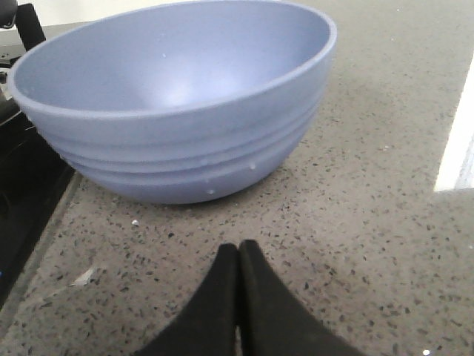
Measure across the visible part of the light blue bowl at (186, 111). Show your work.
Actual size ≈ 11.7 cm
Edge pixels: (32, 122), (325, 85)
Size in pixels = √((325 − 32)² + (122 − 85)²) = 295 px
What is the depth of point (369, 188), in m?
0.189
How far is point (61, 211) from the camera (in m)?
0.197
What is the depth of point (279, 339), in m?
0.065
